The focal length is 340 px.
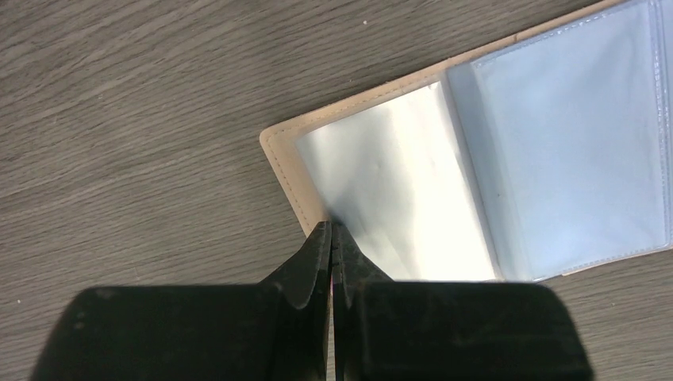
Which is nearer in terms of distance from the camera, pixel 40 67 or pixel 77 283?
pixel 40 67

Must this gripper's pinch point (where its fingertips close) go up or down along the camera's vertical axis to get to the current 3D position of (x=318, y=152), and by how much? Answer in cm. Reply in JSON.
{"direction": "up", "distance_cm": 3.4}

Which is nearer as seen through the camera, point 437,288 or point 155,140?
point 437,288

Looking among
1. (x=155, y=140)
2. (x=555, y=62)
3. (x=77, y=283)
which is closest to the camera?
(x=555, y=62)

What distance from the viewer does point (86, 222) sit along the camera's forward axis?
0.16m

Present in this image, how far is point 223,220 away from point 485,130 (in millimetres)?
118

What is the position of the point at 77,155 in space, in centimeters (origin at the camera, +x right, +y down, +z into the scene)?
(-11.6, -1.6, 15.2)

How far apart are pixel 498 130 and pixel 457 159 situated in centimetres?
1.8

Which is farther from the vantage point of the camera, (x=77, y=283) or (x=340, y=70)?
(x=77, y=283)

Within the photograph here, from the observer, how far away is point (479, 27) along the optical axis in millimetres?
124

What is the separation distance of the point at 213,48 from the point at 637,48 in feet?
0.51

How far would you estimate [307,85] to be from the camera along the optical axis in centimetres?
13.5

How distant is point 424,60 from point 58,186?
6.77 inches

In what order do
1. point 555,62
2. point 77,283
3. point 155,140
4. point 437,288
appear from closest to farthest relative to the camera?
point 437,288, point 555,62, point 155,140, point 77,283

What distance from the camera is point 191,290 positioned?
3.5cm

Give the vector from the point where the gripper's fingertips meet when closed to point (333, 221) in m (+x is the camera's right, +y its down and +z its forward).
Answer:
(0.002, -0.005, 0.000)

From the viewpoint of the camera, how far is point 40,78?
142mm

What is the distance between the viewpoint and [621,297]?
0.16 meters

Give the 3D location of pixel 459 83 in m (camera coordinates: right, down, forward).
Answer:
(0.046, -0.040, 0.128)

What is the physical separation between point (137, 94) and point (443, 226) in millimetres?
139

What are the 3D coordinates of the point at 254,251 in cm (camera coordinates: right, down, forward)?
(-3.9, 2.8, 16.2)

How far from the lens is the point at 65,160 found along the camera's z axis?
0.503 feet

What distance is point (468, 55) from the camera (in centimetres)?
12.6

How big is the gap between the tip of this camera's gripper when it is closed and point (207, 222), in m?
0.06

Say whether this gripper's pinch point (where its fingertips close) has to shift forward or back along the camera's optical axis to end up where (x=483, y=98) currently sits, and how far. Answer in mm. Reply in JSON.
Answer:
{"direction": "back", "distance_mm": 20}

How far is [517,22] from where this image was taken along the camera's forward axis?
0.12 m

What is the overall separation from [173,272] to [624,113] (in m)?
0.20
